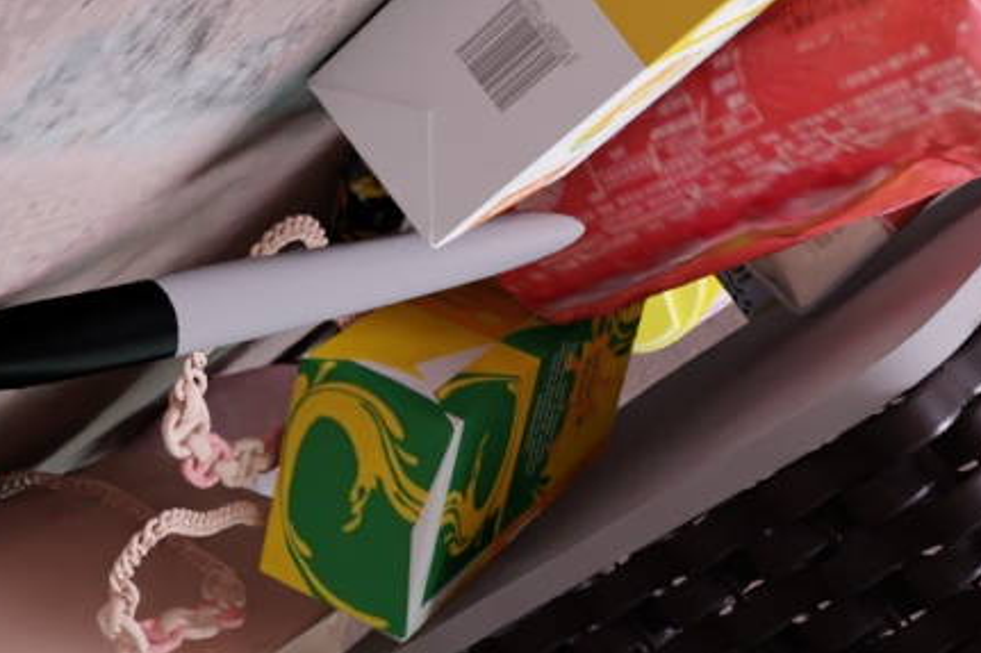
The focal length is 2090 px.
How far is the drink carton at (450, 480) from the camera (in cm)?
51.9
